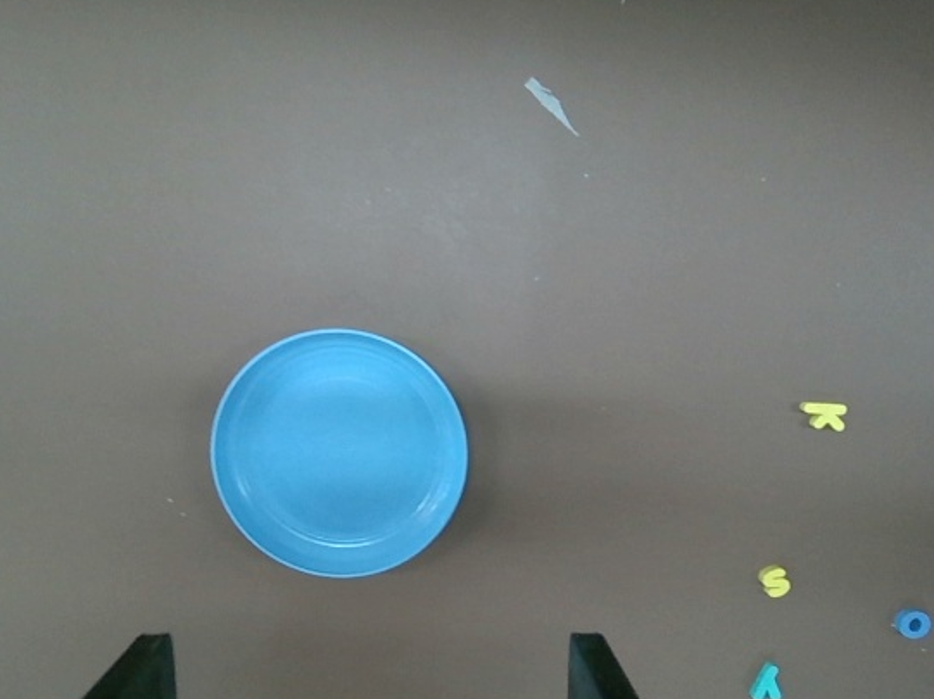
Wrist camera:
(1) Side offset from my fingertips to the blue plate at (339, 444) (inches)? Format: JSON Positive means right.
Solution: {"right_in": -2.0}
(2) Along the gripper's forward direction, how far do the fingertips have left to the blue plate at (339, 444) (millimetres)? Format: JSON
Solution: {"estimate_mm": 370}
